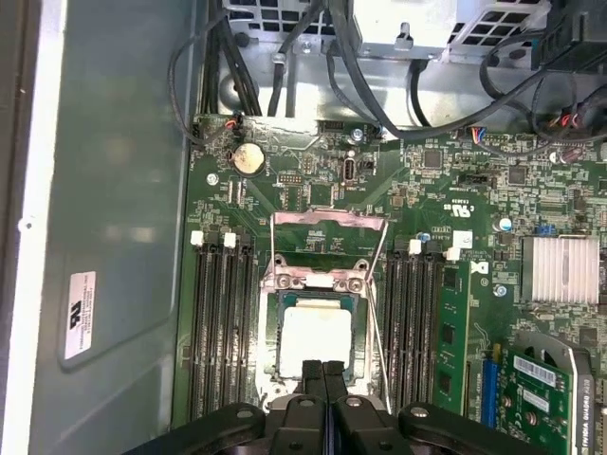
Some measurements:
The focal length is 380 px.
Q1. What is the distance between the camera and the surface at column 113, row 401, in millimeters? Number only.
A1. 167

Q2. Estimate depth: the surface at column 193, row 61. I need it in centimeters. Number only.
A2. 24.9

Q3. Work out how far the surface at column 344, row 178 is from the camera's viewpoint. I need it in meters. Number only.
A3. 0.238

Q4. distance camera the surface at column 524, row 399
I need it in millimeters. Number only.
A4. 207

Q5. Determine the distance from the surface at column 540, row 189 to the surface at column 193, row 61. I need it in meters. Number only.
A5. 0.249

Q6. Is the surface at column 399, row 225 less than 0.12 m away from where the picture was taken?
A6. Nope.

